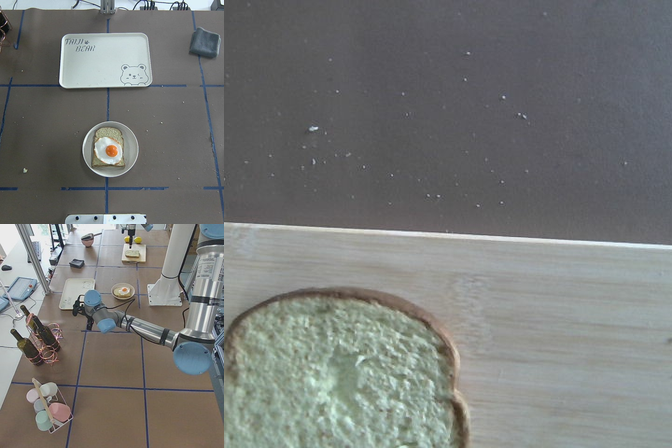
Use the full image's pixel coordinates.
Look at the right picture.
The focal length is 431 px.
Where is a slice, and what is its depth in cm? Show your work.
Position in the image: (334, 373)
Opposite edges: (226, 369), (455, 369)
Size in pixels = 455 - 226 = 229 px
Physical size ≈ 10.2 cm
Distance = focal length * physical size / size in pixels = 431 * 10.2 / 229 = 19.2 cm
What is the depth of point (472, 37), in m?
0.213
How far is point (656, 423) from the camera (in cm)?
18.9
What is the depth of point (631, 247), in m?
0.190
